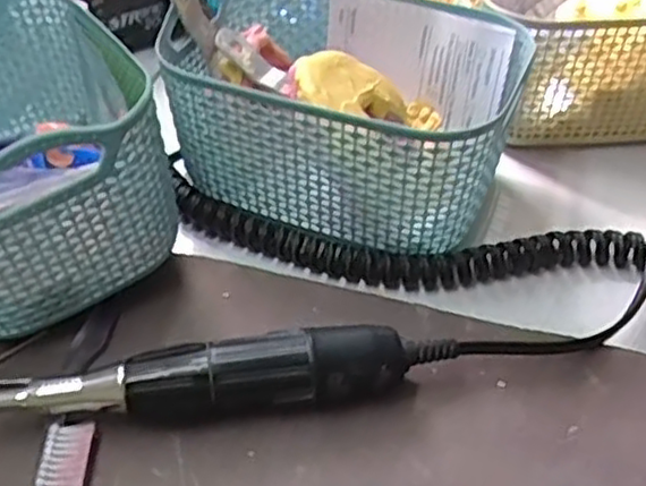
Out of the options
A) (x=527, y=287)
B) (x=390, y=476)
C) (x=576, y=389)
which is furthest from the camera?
(x=527, y=287)

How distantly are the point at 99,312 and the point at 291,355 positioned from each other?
0.306 feet

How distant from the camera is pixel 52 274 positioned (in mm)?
304

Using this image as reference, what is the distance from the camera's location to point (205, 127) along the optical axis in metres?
0.360

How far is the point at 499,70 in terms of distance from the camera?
0.392 metres

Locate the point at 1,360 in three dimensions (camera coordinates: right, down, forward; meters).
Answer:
(-0.133, 0.049, 0.321)

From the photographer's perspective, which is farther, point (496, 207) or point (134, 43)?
point (134, 43)

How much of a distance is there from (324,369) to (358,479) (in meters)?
0.041

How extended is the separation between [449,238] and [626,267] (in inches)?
3.49

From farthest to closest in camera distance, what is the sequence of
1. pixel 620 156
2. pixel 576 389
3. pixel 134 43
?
pixel 134 43 → pixel 620 156 → pixel 576 389

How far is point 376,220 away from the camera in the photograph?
1.165 feet

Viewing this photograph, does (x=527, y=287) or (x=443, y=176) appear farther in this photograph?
(x=527, y=287)

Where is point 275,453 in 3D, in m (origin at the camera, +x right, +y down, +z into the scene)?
(-0.018, 0.079, 0.292)

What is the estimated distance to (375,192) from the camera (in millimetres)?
343

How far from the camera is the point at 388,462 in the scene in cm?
29.1

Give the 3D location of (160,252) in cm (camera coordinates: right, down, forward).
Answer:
(-7.1, 0.4, 33.7)

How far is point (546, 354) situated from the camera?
1.062 ft

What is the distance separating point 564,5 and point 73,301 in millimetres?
327

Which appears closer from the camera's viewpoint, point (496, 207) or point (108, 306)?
point (108, 306)

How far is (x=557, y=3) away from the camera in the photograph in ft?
1.575

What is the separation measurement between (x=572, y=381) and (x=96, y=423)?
7.44 inches

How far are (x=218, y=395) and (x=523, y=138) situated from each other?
0.791 feet

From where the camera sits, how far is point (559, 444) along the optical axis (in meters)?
0.303
